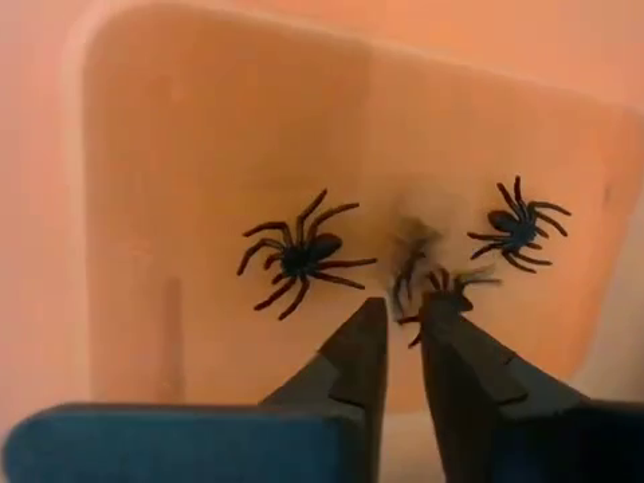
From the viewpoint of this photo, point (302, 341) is 124 mm away.
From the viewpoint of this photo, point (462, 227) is 128 mm away.
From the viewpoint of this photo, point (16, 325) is 104 mm away.
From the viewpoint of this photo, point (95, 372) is 112 mm away.
